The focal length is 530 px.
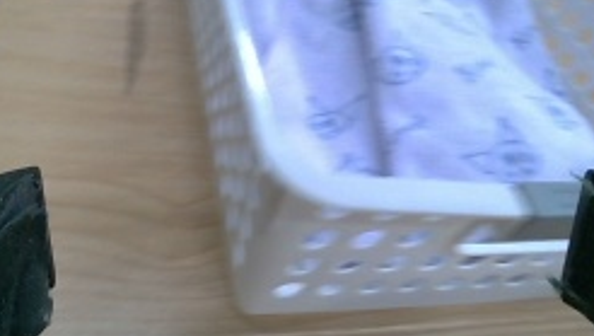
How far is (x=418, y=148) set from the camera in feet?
0.69

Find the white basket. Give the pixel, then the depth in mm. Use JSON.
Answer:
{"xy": [261, 240], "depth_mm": 148}

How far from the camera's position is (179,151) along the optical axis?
22.8 centimetres

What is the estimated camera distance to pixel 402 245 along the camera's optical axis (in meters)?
0.15

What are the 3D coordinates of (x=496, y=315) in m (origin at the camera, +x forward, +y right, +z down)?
(0.214, 0.079, 0.059)

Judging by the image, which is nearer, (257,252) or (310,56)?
(257,252)

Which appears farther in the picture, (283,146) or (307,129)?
(307,129)

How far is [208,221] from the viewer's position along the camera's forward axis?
0.21 m

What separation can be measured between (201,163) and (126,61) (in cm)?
7.6

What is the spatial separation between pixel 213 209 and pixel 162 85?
0.08 m

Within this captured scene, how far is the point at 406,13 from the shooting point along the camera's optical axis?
246 mm

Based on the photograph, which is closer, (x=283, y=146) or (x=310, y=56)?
(x=283, y=146)

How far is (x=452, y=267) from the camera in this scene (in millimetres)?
174

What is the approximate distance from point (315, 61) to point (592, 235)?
0.621 ft

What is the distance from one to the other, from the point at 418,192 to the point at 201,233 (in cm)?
10.0

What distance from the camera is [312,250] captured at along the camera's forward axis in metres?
0.15

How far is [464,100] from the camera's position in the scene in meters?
0.22

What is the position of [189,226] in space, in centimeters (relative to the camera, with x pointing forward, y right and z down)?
(20.3, -4.2, 2.3)
